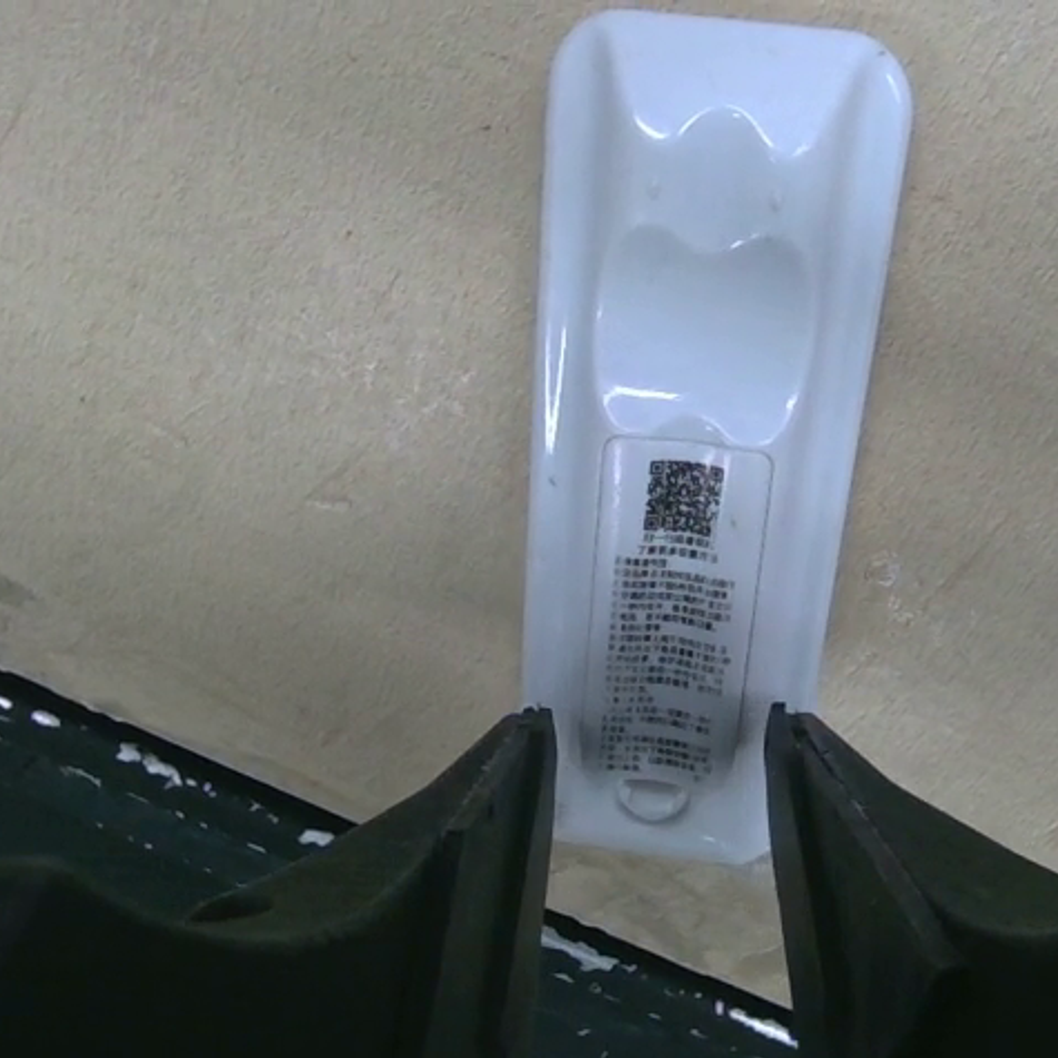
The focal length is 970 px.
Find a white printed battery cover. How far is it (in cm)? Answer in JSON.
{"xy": [725, 123], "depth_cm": 12.3}
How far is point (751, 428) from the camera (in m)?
0.14
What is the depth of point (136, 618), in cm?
18.2
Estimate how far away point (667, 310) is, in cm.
13.2
